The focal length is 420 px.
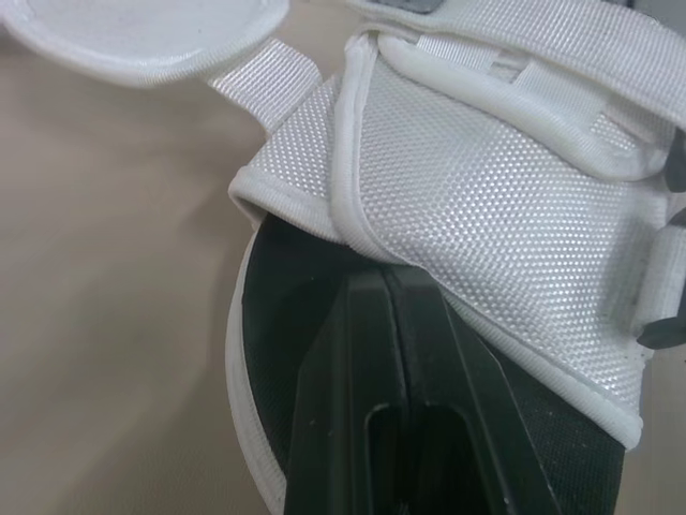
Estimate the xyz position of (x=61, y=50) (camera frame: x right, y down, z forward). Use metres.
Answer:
(-0.070, -0.050, 0.103)

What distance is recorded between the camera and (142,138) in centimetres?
13.6

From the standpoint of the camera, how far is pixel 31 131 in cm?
12.7

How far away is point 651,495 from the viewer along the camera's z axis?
91 millimetres

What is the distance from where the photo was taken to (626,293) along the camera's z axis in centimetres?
9.7

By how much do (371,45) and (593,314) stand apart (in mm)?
84

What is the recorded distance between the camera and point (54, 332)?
92 millimetres

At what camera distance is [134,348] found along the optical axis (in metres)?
0.09

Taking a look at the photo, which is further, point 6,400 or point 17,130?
point 17,130

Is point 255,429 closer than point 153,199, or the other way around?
point 255,429

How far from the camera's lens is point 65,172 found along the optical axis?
11.9 centimetres

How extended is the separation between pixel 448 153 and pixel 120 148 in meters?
0.10

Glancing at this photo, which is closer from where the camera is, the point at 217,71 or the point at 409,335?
the point at 409,335

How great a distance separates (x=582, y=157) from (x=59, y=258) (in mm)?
126

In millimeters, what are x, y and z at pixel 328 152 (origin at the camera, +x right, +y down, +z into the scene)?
(-4, -23, 97)

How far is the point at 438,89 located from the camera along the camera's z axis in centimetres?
9.9

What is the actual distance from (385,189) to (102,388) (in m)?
0.07

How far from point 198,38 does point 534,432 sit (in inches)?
4.67

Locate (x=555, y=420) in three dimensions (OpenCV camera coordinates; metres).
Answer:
(0.043, 0.034, 0.086)

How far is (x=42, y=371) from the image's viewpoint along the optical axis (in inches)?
3.43
